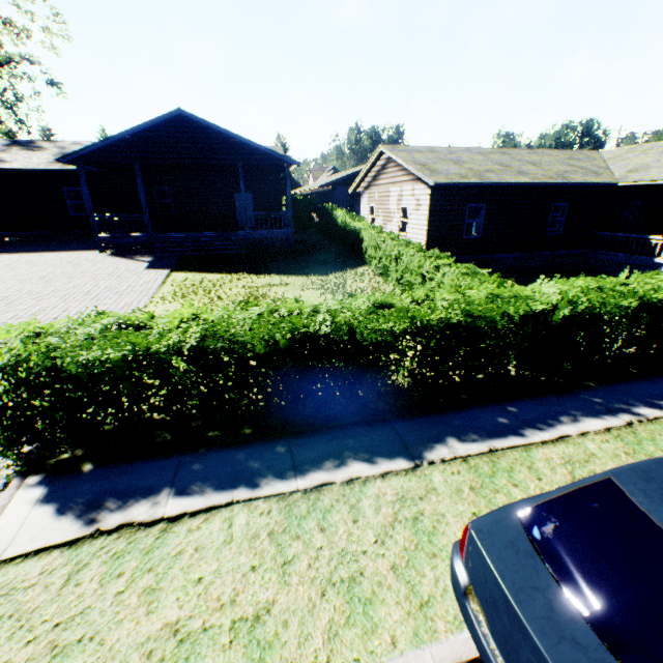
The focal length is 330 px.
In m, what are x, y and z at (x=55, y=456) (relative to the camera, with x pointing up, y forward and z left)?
(-1.98, 5.25, 4.37)

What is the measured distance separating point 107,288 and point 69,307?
73.7 inches

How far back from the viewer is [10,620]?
310 cm

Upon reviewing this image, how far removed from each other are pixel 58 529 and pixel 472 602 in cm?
459

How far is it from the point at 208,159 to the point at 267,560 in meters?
18.4

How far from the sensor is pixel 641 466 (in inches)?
107

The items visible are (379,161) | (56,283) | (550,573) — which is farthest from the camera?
(379,161)

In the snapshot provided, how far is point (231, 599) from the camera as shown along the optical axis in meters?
3.24

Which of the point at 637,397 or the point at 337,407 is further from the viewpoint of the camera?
the point at 637,397

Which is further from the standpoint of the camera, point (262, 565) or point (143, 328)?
point (143, 328)

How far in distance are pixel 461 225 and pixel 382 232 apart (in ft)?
12.7

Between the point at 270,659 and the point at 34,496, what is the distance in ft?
12.6

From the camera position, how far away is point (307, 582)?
3.38m

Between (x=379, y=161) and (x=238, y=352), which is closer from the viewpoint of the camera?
(x=238, y=352)

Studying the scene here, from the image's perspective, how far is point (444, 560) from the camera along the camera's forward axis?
3566 millimetres

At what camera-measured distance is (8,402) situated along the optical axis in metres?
4.70

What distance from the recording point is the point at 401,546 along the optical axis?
372cm

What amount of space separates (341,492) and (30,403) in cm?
434

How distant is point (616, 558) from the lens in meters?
2.26

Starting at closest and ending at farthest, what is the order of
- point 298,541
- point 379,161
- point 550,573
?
point 550,573 < point 298,541 < point 379,161

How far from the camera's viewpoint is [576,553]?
238 centimetres

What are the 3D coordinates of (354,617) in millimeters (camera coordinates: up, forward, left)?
(-2666, 3086, -217)

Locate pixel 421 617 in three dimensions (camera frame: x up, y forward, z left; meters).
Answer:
(-2.66, 3.08, -0.83)
